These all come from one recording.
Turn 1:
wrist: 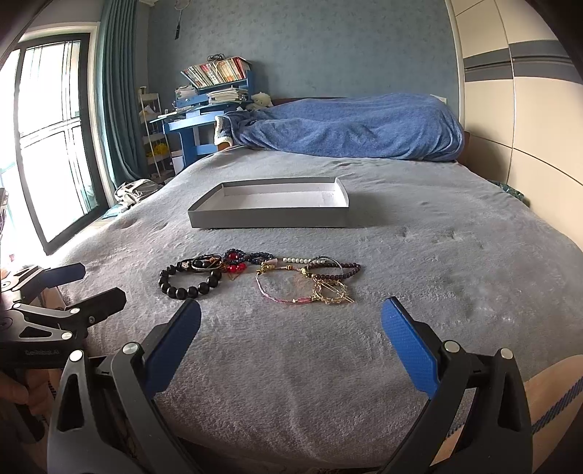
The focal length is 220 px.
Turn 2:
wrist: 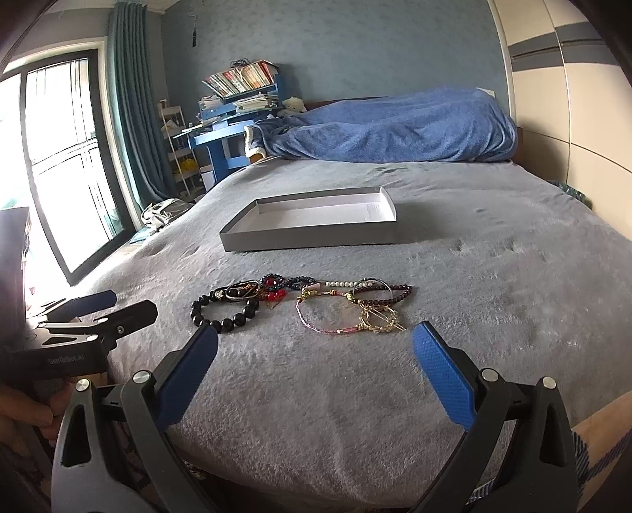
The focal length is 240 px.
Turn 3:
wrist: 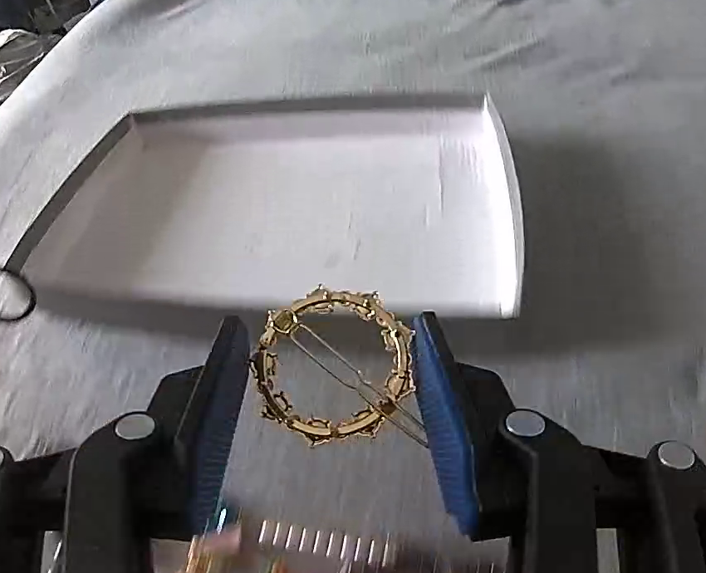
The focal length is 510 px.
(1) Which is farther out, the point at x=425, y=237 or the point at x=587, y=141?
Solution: point at x=587, y=141
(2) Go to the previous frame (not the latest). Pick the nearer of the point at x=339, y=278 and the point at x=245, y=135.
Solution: point at x=339, y=278
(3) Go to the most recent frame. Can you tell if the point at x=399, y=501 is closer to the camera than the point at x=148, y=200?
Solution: Yep
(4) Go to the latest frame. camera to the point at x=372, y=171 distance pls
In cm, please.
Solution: 34.4
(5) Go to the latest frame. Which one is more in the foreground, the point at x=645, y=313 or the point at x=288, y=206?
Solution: point at x=645, y=313
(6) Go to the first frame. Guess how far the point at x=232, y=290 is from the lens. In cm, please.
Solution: 25.6
